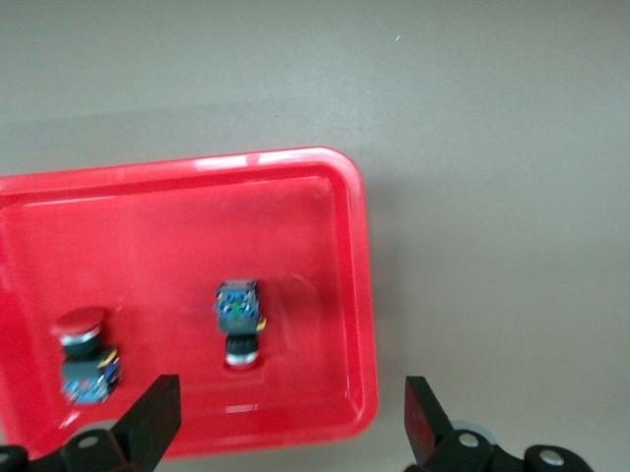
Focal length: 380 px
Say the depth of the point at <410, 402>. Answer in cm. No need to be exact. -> 14 centimetres
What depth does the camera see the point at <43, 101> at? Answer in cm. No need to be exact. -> 31 centimetres
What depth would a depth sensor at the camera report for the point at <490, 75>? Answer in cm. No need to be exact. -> 32 centimetres
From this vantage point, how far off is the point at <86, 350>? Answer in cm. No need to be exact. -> 32 centimetres
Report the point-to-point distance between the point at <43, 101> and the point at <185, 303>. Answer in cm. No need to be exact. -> 20 centimetres
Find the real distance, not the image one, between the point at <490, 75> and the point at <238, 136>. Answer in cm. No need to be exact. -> 22 centimetres
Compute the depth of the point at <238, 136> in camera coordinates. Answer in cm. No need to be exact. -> 32 centimetres
